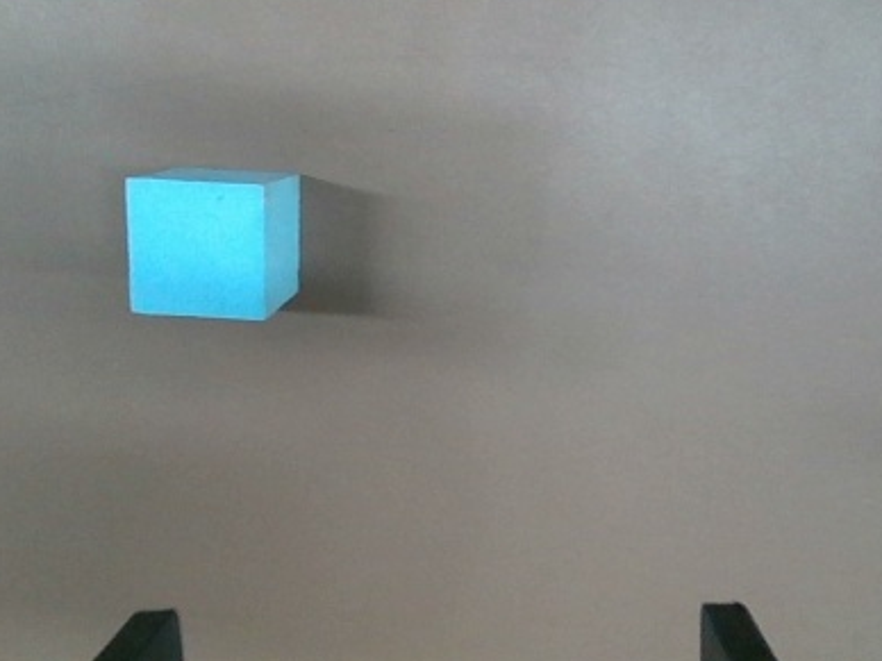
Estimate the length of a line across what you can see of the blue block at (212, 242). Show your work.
Actual span ≈ 6.3 cm
Endpoints: (212, 171), (212, 316)
Span in the image = 316 - 171 = 145 px
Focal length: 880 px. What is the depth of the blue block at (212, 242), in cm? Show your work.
Distance from the camera = focal length · actual span / span in the image = 880 · 6.3 / 145 = 38.2 cm
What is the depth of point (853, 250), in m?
0.431
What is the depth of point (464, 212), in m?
0.429
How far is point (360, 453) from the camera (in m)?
0.454
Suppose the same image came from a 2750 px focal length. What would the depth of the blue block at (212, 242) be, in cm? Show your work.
Distance from the camera = focal length · actual span / span in the image = 2750 · 6.3 / 145 = 119.5 cm
